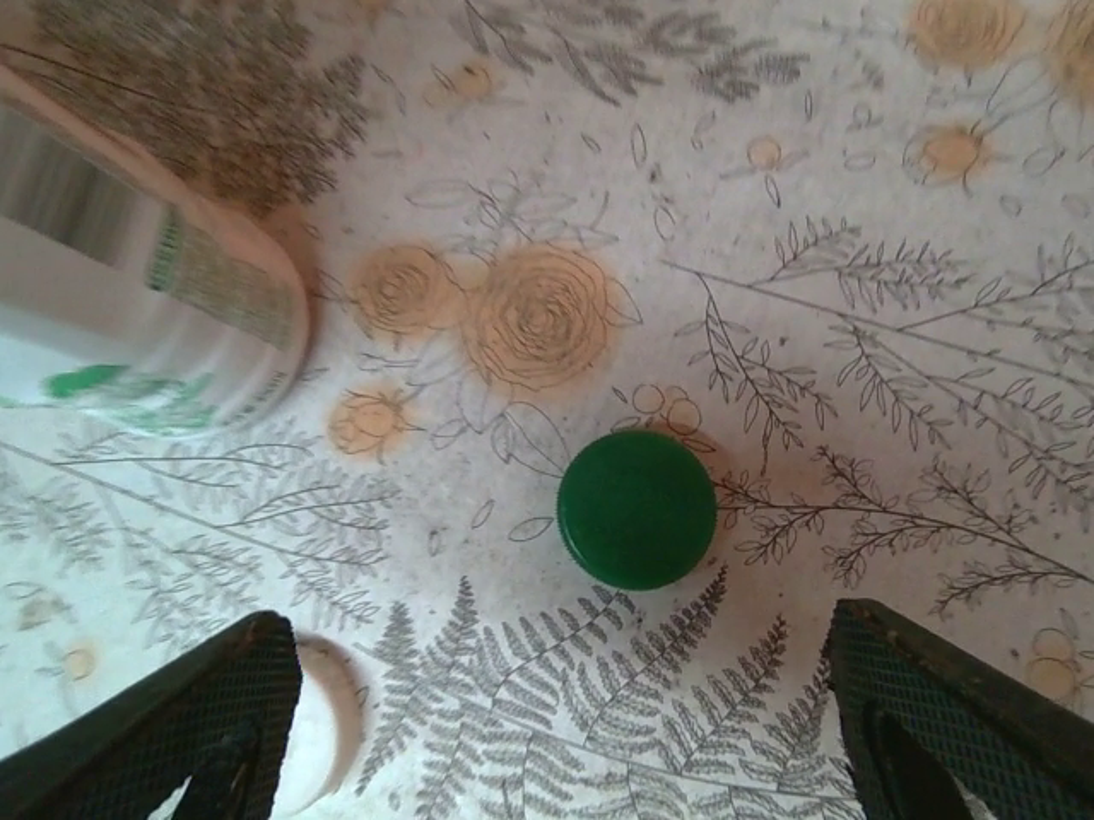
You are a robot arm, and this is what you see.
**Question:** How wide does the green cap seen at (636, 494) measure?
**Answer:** Approximately 1.5 inches

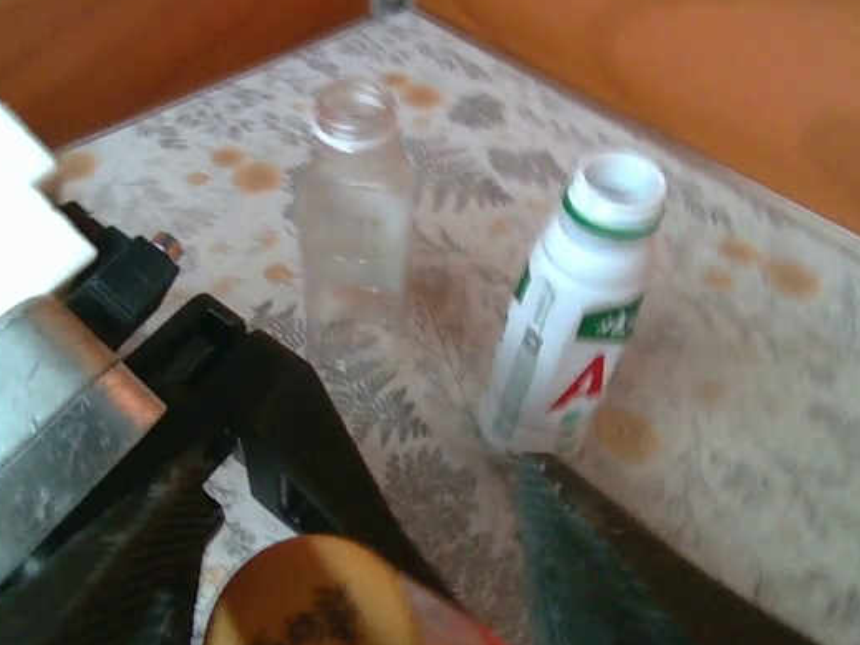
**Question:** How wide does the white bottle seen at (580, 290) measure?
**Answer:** Approximately 2.1 inches

